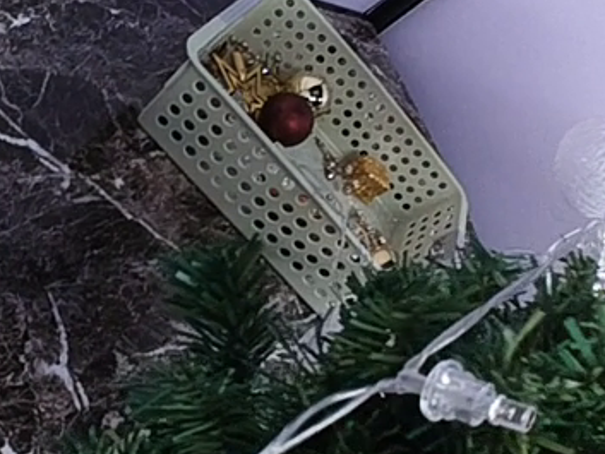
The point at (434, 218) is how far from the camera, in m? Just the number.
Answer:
0.591
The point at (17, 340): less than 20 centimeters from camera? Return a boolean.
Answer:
false
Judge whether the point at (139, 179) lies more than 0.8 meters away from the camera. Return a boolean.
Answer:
false
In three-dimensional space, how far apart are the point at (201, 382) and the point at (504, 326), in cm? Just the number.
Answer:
9.6
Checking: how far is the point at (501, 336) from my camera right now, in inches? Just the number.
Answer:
5.3
